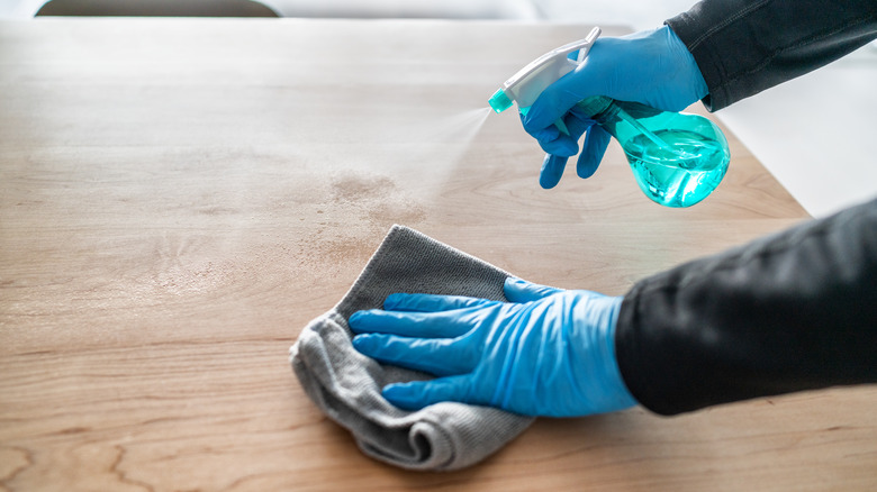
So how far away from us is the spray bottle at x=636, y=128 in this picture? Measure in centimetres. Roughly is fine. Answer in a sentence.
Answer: From where the picture was taken, the spray bottle at x=636, y=128 is about 72 cm away.
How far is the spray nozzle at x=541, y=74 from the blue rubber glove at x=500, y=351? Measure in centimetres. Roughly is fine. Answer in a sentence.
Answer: Measured point to point, the spray nozzle at x=541, y=74 and the blue rubber glove at x=500, y=351 are 24 cm apart.
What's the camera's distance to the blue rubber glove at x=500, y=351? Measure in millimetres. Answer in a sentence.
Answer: Relative to the camera, the blue rubber glove at x=500, y=351 sits at a depth of 603 mm.
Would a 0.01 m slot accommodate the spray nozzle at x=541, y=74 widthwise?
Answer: No
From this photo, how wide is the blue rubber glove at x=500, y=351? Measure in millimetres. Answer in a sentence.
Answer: Edge to edge, the blue rubber glove at x=500, y=351 spans 95 mm.
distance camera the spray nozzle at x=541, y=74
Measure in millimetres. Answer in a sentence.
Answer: The spray nozzle at x=541, y=74 lies at roughly 688 mm from the camera.
